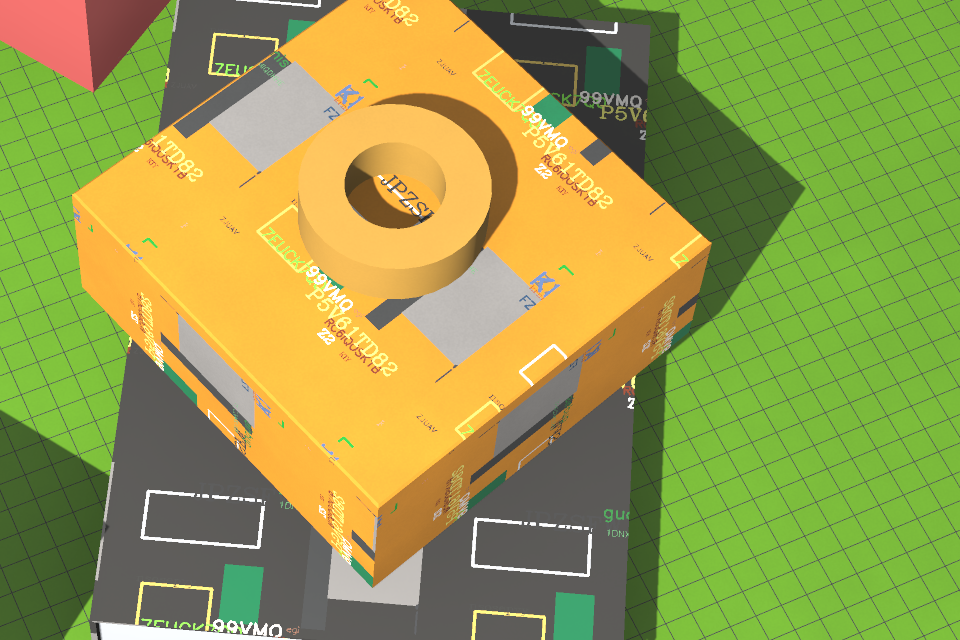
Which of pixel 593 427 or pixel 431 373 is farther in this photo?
pixel 593 427

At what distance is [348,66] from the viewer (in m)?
0.964

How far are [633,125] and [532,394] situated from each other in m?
0.152

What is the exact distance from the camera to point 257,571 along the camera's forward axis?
94.0 cm

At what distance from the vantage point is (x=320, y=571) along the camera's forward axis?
94.1 centimetres

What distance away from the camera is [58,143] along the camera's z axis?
104.7 centimetres

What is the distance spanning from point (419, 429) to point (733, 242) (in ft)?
0.626

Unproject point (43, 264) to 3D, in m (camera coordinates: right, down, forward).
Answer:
(-0.152, -0.019, 1.022)

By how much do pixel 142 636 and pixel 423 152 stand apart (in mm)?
180

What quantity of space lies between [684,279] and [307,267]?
0.402 feet

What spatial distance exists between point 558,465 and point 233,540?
110 mm

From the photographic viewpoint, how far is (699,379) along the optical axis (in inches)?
40.01

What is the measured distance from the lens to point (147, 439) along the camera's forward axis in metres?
0.960

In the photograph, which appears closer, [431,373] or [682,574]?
[431,373]

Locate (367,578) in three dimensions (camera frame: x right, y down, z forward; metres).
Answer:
(-0.036, 0.083, 0.936)

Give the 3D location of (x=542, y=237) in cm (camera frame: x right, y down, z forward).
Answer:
(2.0, -2.6, 93.6)

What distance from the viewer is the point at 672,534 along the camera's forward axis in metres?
0.987

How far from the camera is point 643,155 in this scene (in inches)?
40.41

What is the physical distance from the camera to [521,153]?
951 mm

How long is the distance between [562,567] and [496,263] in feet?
0.334
